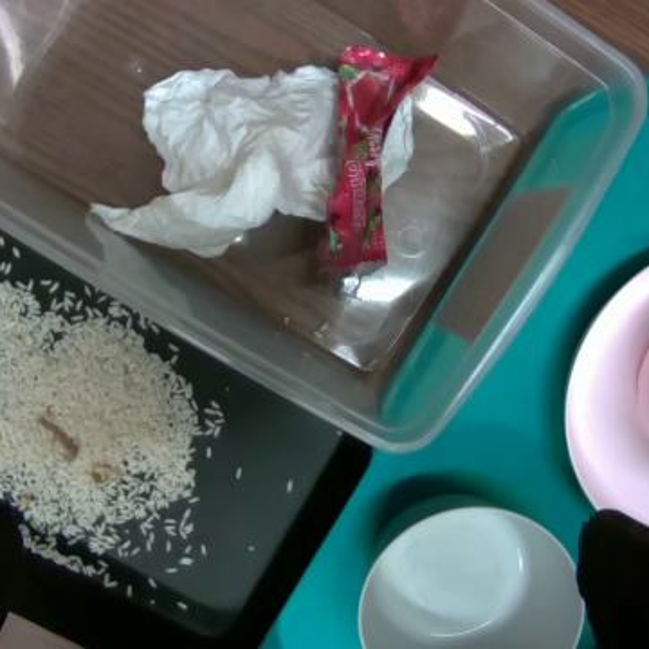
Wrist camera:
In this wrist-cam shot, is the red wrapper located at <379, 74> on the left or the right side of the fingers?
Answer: right
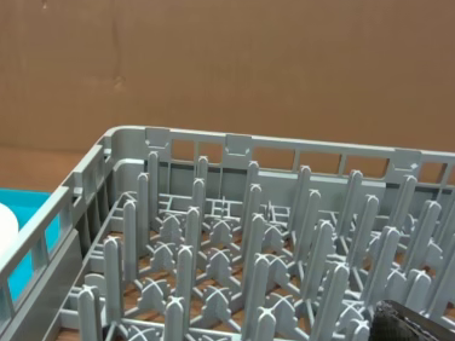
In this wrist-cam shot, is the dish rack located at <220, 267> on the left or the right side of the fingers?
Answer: right
